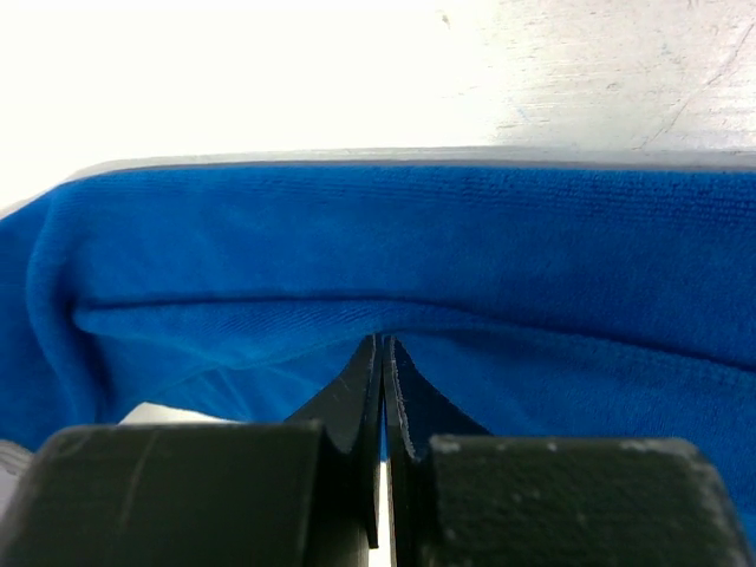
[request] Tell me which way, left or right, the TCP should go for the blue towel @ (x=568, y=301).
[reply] right
